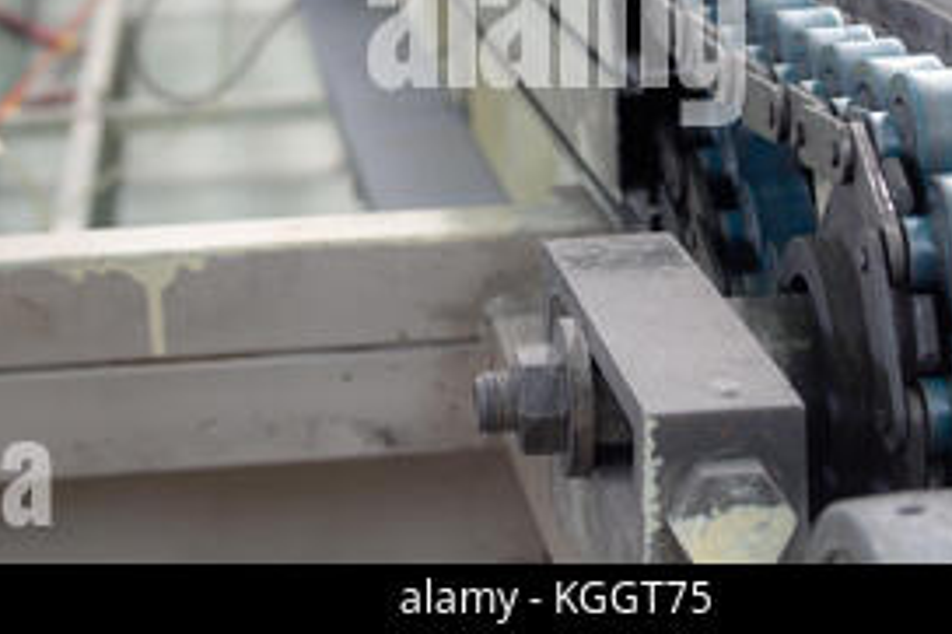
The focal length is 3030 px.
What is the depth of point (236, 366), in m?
0.787
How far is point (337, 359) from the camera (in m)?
0.788
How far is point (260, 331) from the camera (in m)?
0.787
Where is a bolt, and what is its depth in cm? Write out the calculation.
Location: (733, 513)
Opposite edges: (670, 509), (796, 523)
Span in the image = √((796 - 670)² + (523 - 509)²) = 127 px
Actual span ≈ 2.8 cm
Depth = focal length × actual span / span in the image = 3030 × 2.8 / 127 = 66.8 cm
